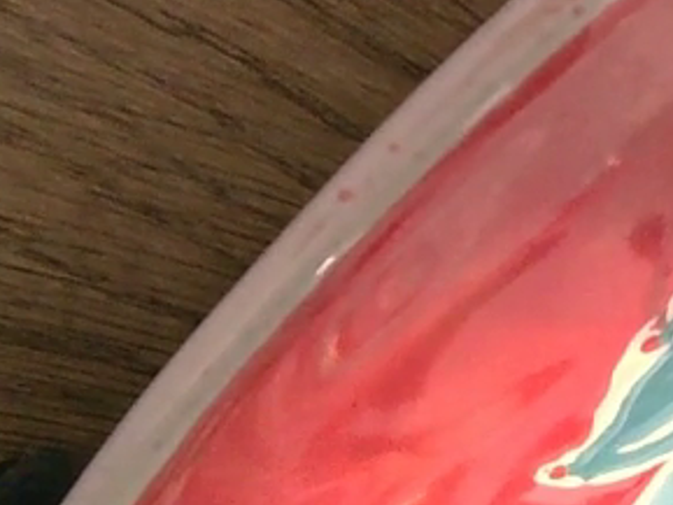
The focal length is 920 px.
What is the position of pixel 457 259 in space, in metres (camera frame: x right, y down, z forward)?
(0.011, 0.001, 0.084)

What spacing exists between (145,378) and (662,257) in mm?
55

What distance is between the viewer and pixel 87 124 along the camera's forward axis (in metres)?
0.084

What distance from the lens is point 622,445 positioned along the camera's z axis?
0.101 metres

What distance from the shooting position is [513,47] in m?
0.078

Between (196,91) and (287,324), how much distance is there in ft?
0.074

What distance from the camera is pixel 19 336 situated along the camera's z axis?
3.70 inches

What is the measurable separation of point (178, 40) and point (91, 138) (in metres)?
0.012

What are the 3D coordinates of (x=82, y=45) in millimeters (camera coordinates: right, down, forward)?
(-21, -18, 80)

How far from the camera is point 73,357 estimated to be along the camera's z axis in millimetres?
97

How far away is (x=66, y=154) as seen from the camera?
0.279 ft

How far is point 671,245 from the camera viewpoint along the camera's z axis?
0.091 metres

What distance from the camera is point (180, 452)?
0.084 metres

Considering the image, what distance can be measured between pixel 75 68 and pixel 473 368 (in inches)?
1.79

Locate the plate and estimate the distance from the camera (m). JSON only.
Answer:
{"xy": [669, 306], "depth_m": 0.094}
